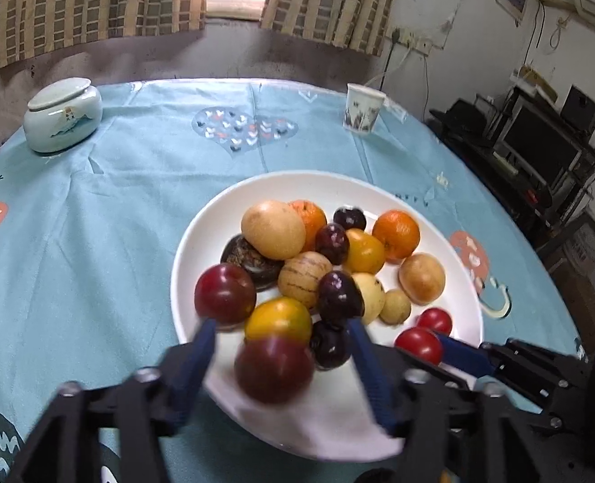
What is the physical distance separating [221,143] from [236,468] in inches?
14.29

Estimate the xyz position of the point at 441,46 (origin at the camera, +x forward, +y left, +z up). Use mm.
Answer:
(945, -703, 930)

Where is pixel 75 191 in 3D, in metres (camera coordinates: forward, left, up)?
(0.231, 0.243, 0.058)

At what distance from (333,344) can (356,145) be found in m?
0.354

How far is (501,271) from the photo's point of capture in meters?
0.299

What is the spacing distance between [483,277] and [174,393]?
34.6 centimetres

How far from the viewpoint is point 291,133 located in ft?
1.349

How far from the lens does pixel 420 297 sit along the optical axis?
8.71 inches

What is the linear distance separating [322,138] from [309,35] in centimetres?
61.9

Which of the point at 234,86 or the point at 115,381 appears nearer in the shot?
the point at 115,381

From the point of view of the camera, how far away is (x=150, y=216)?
0.778ft

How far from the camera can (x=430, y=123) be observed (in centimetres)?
124.0

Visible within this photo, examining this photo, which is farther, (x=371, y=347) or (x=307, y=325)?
(x=307, y=325)

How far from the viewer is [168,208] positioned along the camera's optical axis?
25.0 centimetres

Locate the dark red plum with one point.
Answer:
(274,370)

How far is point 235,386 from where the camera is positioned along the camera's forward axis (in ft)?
0.472

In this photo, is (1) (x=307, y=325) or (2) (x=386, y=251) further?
(2) (x=386, y=251)

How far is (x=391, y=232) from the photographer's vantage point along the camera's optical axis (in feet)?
0.779
